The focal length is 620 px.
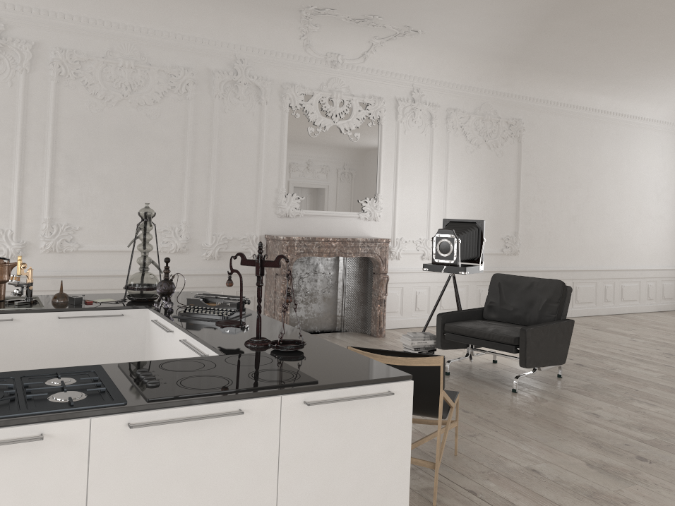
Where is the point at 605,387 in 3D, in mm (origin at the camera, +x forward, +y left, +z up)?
(5974, -2505, -1254)

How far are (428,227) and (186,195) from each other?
347 cm

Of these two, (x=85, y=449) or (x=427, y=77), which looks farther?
(x=427, y=77)

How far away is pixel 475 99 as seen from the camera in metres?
9.02

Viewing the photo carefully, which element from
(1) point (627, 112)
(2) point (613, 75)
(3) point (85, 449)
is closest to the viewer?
(3) point (85, 449)

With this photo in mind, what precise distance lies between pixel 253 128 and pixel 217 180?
0.77 metres

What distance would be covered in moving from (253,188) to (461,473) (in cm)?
449

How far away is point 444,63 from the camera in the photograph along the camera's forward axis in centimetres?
853

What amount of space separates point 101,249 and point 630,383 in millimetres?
5500

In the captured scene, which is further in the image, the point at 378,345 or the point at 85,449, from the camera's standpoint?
the point at 378,345

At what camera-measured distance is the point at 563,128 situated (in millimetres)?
9977

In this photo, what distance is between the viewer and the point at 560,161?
999 cm

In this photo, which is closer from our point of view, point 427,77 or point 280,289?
point 280,289

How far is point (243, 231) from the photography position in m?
7.40

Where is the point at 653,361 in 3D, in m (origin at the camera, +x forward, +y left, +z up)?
(7.21, -3.58, -1.22)

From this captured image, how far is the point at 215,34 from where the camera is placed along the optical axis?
700cm

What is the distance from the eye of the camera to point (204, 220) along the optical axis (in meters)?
7.15

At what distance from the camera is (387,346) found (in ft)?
24.3

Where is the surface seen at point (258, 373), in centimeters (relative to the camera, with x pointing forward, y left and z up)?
(243, 30, -46)

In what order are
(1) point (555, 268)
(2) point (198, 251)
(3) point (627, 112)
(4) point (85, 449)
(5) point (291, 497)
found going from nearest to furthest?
(4) point (85, 449), (5) point (291, 497), (2) point (198, 251), (1) point (555, 268), (3) point (627, 112)

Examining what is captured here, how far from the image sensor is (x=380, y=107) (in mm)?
8192

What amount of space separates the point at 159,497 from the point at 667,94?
36.5 ft

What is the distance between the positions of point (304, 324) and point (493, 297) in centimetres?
254
